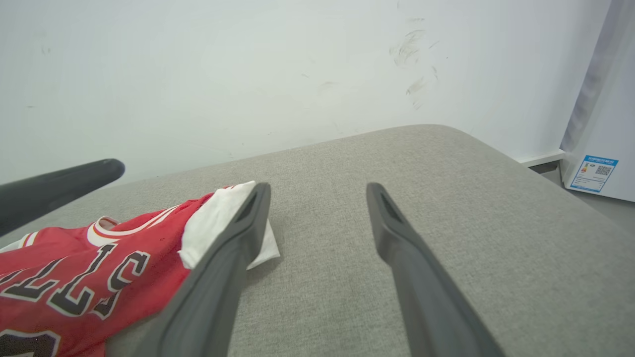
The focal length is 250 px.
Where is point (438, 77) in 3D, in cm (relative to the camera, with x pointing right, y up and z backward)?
(29.5, 23.9, -57.9)

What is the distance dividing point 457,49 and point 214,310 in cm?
68.9

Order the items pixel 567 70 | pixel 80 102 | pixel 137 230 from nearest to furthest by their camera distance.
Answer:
pixel 137 230 → pixel 80 102 → pixel 567 70

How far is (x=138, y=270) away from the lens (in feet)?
0.614

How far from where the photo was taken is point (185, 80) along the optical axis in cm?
50.6

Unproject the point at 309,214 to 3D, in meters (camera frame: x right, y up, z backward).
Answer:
(-0.008, -0.043, -0.270)

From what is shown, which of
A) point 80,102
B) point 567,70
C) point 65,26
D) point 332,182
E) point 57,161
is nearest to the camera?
point 332,182

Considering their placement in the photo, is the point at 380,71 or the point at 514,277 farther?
the point at 380,71

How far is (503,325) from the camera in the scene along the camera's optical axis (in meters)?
0.157

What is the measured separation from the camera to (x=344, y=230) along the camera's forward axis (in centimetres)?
24.3

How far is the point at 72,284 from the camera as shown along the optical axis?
168 millimetres

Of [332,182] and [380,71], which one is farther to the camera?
[380,71]

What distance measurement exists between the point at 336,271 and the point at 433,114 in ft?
1.841

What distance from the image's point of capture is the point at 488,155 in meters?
0.338

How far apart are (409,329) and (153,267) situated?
208 millimetres

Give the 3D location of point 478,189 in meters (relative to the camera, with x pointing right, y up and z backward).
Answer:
(0.186, -0.016, -0.273)

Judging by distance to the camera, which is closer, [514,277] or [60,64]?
[514,277]

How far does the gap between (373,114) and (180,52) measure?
0.443 meters

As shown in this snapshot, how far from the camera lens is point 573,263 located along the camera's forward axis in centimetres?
18.5

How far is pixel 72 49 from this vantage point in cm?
44.7

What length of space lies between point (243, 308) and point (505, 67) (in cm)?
76.6

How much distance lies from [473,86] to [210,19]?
626 mm

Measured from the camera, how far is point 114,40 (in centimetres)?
45.2
